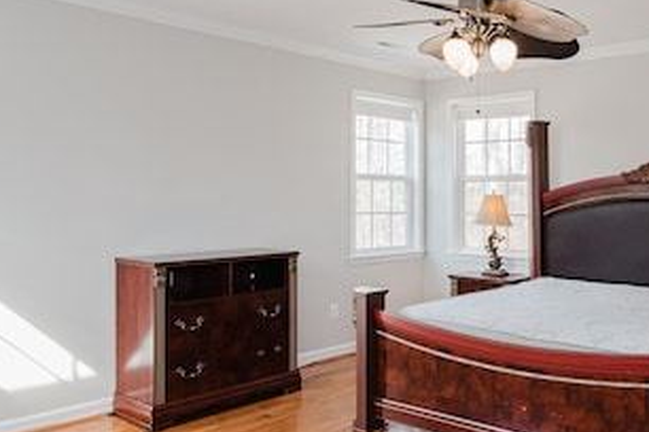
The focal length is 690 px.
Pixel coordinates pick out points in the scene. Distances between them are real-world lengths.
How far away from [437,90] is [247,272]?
108 inches

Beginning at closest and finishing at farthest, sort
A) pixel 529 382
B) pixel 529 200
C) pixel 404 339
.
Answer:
1. pixel 529 382
2. pixel 404 339
3. pixel 529 200

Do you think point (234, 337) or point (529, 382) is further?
point (234, 337)

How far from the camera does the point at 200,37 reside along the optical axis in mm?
4943

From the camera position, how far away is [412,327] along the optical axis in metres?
3.74

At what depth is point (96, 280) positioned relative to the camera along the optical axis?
453 centimetres

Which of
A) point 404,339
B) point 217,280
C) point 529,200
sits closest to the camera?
point 404,339

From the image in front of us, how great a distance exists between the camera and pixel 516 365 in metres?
3.23

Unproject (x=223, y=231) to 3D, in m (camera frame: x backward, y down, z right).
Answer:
(-5.12, 0.11, -0.69)

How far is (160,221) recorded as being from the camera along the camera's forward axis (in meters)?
4.79

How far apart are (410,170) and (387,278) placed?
1.05 meters

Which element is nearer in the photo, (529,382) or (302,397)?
(529,382)

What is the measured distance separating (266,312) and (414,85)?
2763mm

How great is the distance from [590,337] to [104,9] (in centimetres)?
347

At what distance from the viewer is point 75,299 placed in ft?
14.6

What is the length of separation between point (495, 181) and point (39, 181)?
11.7 feet

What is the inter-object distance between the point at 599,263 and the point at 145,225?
10.5ft

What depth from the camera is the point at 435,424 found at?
3621 millimetres

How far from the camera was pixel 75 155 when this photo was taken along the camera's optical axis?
442 centimetres

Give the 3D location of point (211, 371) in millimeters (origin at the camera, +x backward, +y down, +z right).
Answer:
(-4489, 961, -672)

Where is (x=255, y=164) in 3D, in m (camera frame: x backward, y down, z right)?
(-5.27, -0.39, -0.49)

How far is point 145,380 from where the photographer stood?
4315 millimetres

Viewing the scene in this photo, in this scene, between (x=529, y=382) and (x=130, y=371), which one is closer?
(x=529, y=382)
